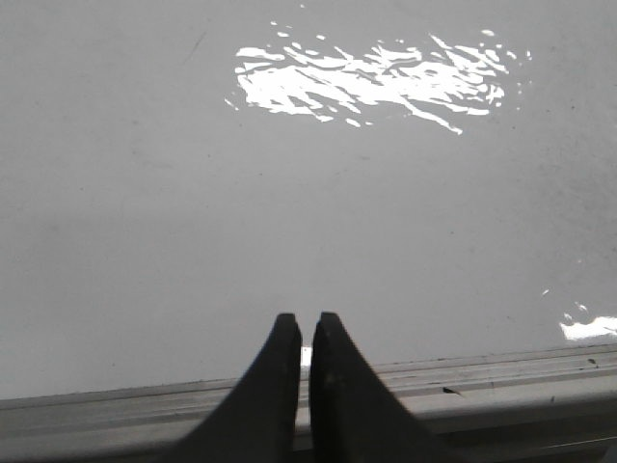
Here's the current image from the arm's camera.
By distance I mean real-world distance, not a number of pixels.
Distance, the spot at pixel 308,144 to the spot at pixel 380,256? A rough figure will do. 2 in
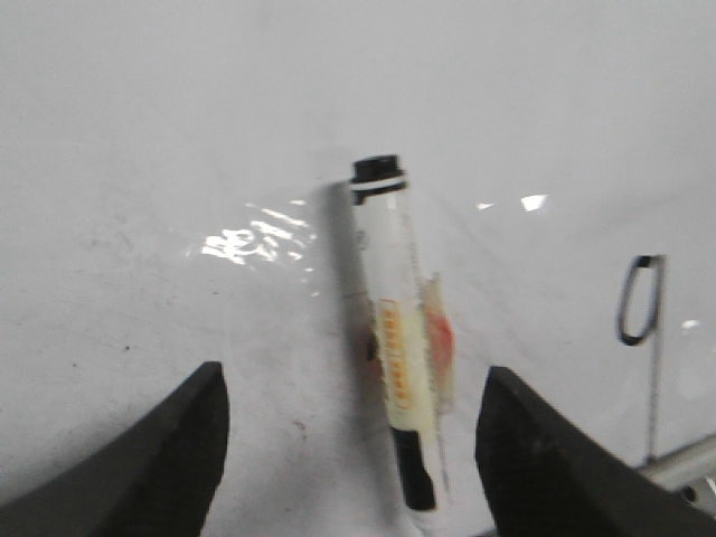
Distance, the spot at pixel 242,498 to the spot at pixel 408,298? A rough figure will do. 3 in
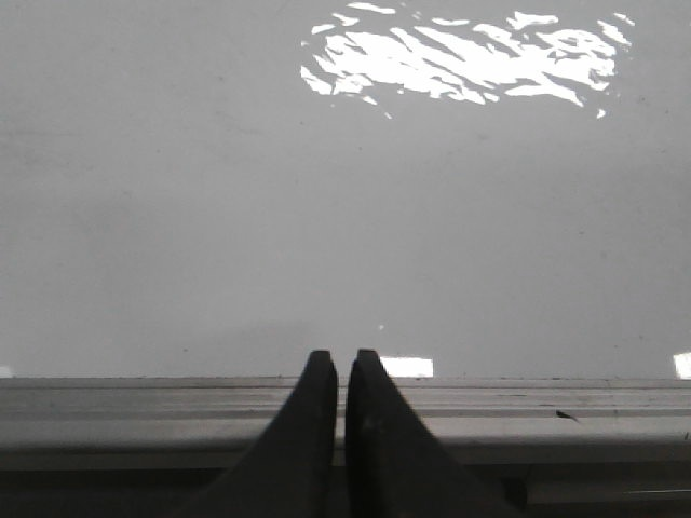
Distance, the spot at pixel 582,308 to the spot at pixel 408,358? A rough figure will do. 2 in
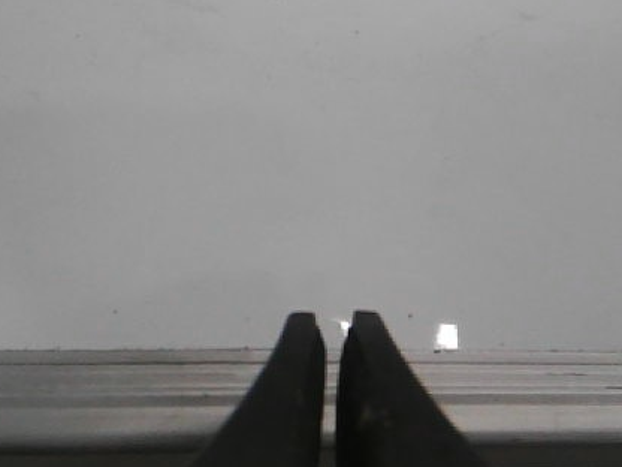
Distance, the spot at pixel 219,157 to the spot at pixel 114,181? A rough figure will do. 1 in
